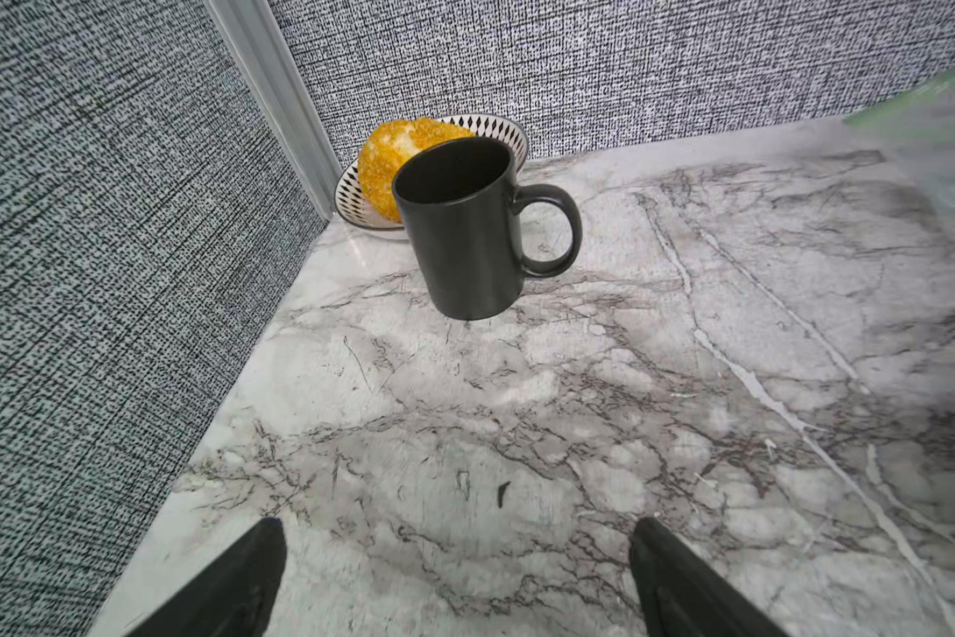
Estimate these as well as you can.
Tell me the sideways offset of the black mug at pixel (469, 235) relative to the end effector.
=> 1.2 cm to the right.
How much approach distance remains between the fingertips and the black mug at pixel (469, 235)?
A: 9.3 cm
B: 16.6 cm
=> B: 16.6 cm
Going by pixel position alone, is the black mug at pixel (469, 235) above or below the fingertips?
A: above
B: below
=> A: above
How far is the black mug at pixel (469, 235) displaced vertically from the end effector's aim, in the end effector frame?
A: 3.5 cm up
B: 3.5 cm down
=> A: 3.5 cm up
